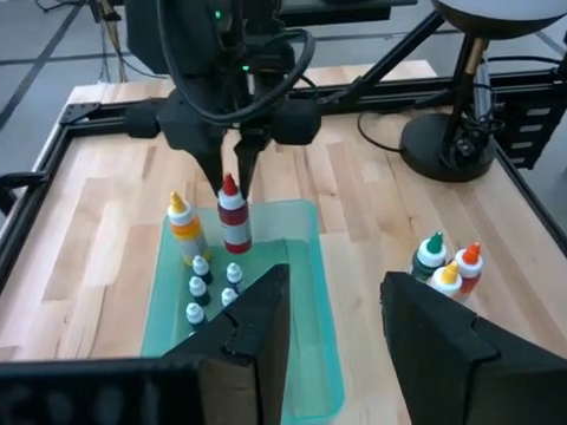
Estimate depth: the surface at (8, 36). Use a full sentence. The distance between the lens and the surface at (8, 36) is 3.099 m.
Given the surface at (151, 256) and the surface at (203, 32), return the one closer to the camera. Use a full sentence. Of the two, the surface at (151, 256) and the surface at (203, 32), the one nearest the camera is the surface at (203, 32).
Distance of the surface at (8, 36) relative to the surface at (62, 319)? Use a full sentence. The actual distance between the surface at (62, 319) and the surface at (8, 36) is close to 3.566 m.
